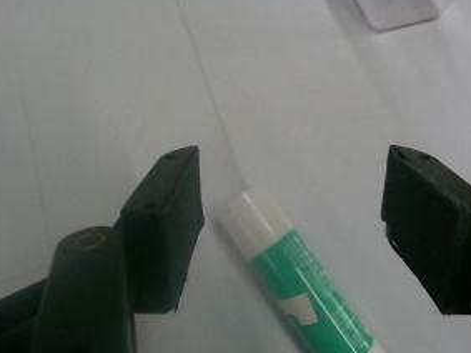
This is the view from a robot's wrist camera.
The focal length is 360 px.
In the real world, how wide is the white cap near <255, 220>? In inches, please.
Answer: 1.0 inches
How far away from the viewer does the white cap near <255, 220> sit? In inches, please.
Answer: 6.3 inches
